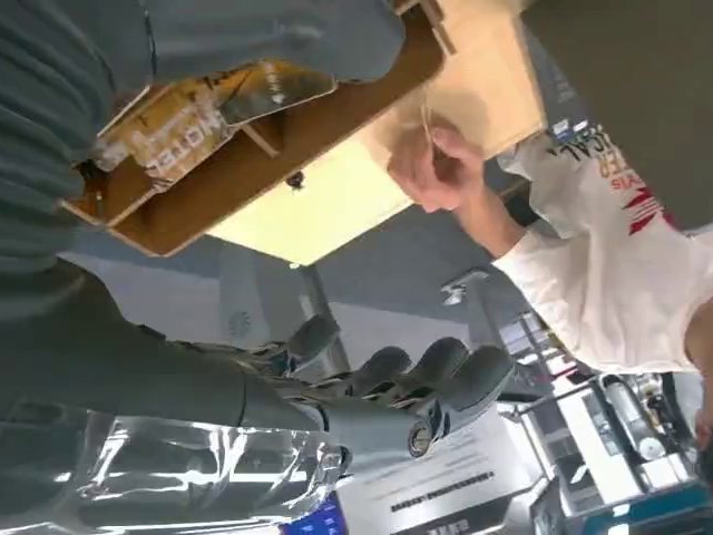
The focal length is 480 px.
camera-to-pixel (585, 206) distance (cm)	77.3
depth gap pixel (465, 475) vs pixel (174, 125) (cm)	486.7
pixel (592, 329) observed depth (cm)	73.7
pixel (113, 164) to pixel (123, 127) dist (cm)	3.5
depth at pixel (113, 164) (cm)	28.5
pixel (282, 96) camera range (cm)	23.0
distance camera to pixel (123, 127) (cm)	25.8
